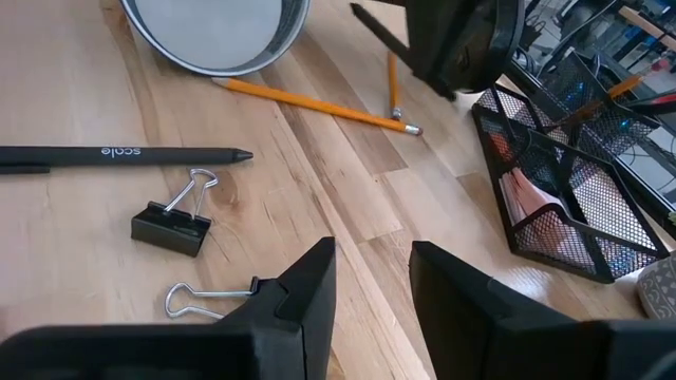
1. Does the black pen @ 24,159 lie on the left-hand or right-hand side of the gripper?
left
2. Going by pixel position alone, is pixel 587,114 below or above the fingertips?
Above.
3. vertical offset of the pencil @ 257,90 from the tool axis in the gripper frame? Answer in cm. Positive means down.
-3.5
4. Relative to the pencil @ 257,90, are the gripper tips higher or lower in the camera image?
Lower.
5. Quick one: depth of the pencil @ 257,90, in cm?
26.5
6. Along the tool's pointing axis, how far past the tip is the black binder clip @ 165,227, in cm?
5.3
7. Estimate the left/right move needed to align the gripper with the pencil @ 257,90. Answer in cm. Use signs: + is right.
-7.9
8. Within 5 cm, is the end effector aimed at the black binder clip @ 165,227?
No.
